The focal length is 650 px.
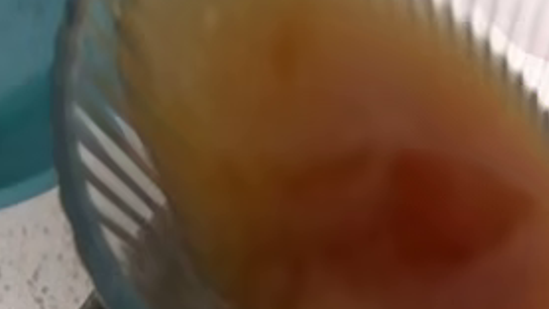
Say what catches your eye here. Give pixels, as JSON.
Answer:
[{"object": "cup", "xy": [518, 171]}, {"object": "orange-brown liquid", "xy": [381, 246]}]

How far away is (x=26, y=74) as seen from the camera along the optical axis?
0.905 ft

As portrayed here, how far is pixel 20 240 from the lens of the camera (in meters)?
0.276

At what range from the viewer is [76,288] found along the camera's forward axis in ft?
0.929

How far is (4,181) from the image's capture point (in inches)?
8.10

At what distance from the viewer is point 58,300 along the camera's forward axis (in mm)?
279

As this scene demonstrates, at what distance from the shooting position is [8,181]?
0.205 metres
